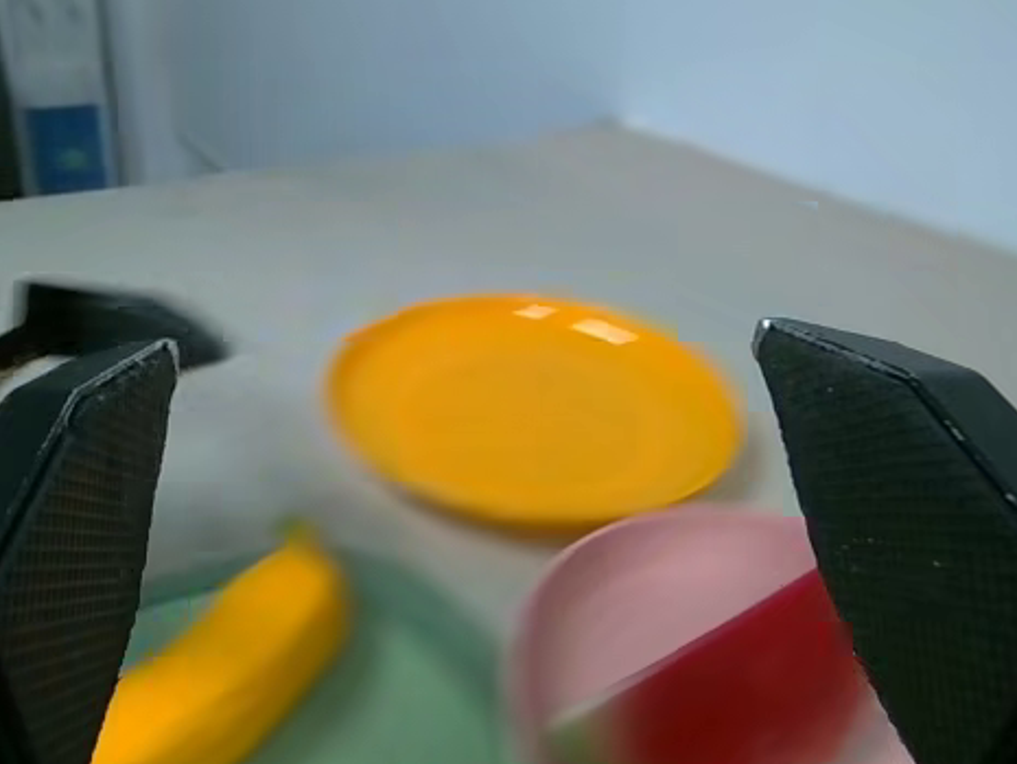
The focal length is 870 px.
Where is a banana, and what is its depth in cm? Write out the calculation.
Pixel: (191, 712)
Opposite edges: (162, 653), (250, 751)
Apparent size = sqrt((250 - 162)**2 + (751 - 653)**2) = 132 px
True size ~ 3.6 cm
Depth = focal length * true size / apparent size = 870 * 3.6 / 132 = 23.7 cm
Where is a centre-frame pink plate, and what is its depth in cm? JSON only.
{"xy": [644, 585], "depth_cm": 30.7}
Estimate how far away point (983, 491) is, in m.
0.07
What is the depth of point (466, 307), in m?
0.49
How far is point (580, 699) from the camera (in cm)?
26.2
